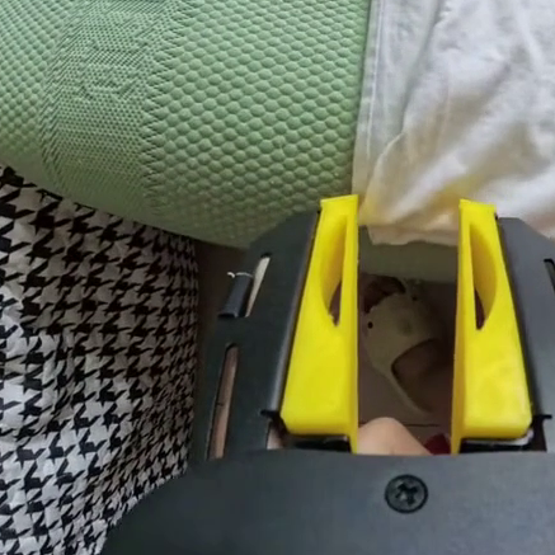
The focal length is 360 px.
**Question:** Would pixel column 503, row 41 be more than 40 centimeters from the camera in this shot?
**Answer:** no

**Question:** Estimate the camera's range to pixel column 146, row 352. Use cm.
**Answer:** Depth: 46.9 centimeters.

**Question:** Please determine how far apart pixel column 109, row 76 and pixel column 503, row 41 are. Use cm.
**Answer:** Looks like 25.7 centimeters.

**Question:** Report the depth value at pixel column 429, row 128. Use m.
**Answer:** 0.177 meters.

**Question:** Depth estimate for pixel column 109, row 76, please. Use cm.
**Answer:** I'd say 20.3 centimeters.

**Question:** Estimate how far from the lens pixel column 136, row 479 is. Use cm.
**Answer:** Somewhere near 45.9 centimeters.

